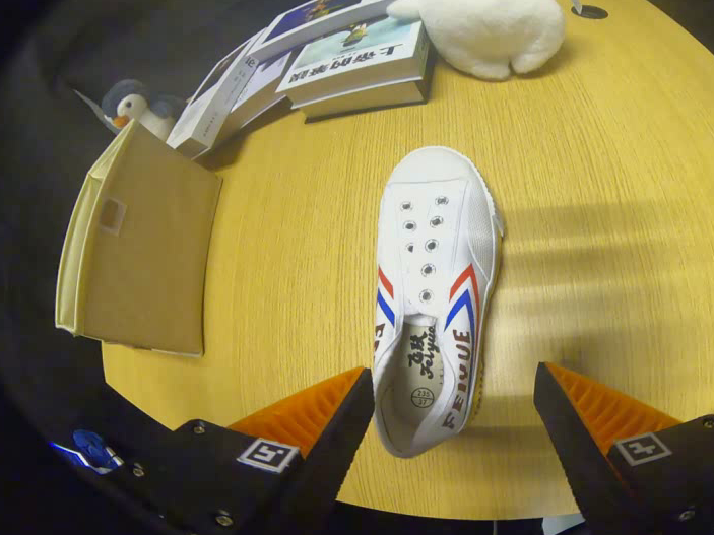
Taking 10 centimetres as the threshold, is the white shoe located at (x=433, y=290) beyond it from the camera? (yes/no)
Yes
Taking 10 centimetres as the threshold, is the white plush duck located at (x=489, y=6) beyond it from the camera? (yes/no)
Yes
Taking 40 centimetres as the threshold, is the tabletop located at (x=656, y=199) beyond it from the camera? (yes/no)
No
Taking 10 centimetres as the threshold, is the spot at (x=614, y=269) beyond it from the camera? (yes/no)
Yes
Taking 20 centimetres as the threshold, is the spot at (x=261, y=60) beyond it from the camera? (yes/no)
Yes
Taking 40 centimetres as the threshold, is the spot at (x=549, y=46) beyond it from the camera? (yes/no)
No
